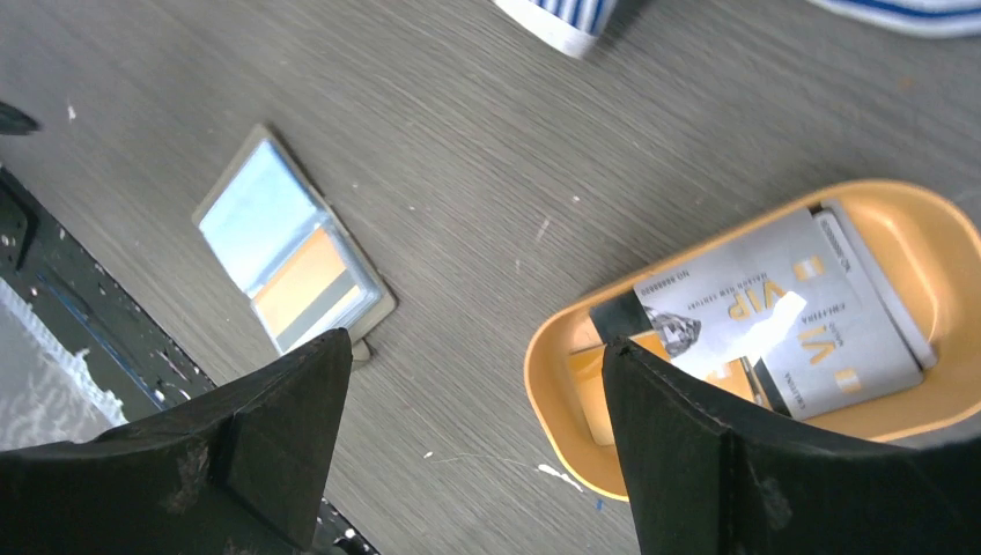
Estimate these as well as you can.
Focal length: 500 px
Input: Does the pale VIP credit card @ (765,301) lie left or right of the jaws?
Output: The pale VIP credit card @ (765,301) is positioned to the gripper's right.
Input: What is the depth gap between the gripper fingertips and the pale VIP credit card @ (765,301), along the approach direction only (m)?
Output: Ignoring sideways offset, the pale VIP credit card @ (765,301) is ahead of the fingertips along the gripper's pointing direction by 0.061m.
